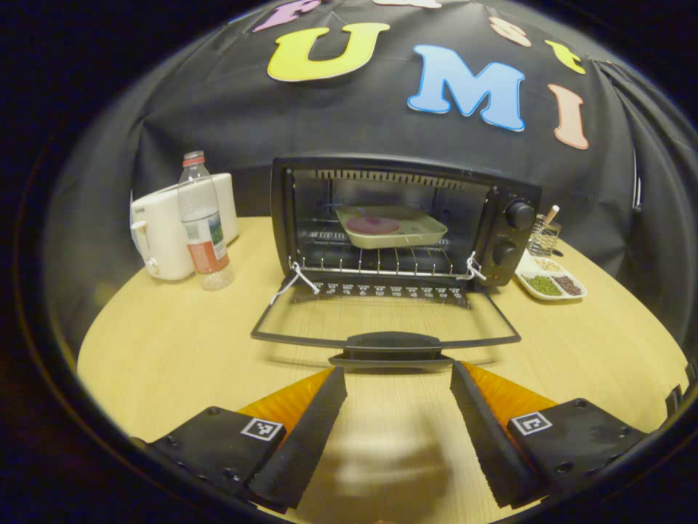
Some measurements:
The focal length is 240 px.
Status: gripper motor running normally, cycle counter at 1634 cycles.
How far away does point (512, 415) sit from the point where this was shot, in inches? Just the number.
2.3
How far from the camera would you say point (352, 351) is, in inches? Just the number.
8.1
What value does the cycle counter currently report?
The cycle counter reports 1634 cycles.
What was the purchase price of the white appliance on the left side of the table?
The purchase price of the white appliance cannot be determined from the photo.
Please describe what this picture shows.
The picture shows a black toaster oven with its door open and a tray inside, standing on a light wooden table with a plastic bottle and a white appliance to its left and a divided dish of small items to its right, while two gripper fingers are visible in the foreground and colorful letters hang on a black backdrop.
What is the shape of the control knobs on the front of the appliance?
The control knobs are round.
